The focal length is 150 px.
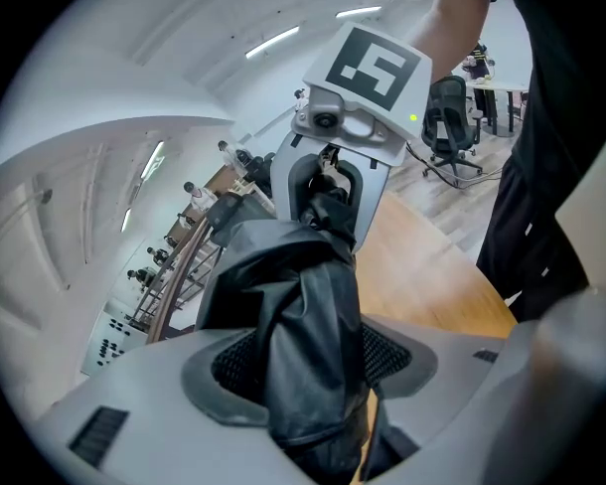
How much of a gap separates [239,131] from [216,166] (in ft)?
3.901

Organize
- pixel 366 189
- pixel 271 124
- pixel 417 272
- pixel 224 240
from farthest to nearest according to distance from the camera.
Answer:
pixel 271 124, pixel 224 240, pixel 417 272, pixel 366 189

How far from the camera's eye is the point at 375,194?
12.3cm

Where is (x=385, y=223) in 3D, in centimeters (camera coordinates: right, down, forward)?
(25.8, -6.1, 42.8)

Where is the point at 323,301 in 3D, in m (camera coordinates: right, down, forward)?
(0.013, 0.039, 0.093)

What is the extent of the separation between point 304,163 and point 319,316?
0.125 m

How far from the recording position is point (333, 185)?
0.489ft

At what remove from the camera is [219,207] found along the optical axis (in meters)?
1.113

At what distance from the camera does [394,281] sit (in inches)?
12.28

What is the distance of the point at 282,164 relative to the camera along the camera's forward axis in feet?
0.422

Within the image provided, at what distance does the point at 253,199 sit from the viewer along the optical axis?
4.144ft

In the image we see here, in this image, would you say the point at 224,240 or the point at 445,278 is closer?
the point at 445,278

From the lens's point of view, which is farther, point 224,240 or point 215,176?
point 215,176

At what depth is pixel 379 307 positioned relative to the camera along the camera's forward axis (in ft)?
0.976

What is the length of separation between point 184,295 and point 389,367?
396.7 centimetres

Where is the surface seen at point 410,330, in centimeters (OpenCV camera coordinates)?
(6.1, 5.1, 6.7)

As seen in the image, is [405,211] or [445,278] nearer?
[445,278]

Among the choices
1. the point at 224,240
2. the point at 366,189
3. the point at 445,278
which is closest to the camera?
the point at 366,189

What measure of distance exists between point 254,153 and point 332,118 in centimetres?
481.9

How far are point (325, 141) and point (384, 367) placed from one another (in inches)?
6.77

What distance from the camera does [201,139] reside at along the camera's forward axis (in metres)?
3.190

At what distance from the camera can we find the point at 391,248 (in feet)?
1.200
